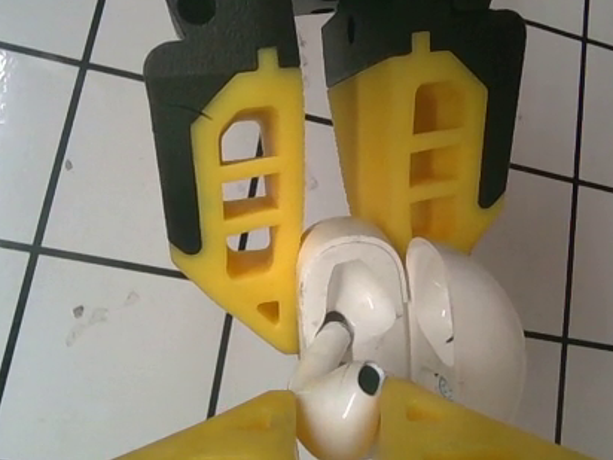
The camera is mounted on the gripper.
I need to know: is the spot at pixel 152,456 nearer the camera than the spot at pixel 482,258 is?
Answer: Yes
How far is the spot at pixel 133,20 from where the picture was taken? Measure in centimeters. Write numbers in words.
Answer: Thirty-two centimetres
What depth does the camera see the spot at pixel 395,319 at? Measure in centimeters. Write numbers in words.
Answer: Eleven centimetres
Which is more close to camera, the spot at pixel 429,299 or the spot at pixel 586,453?
Answer: The spot at pixel 429,299
Could you tell me how far apart the spot at pixel 133,20 and the spot at pixel 586,453 really are? Measure in centimeters. Write numbers in words.
Answer: Thirty-six centimetres
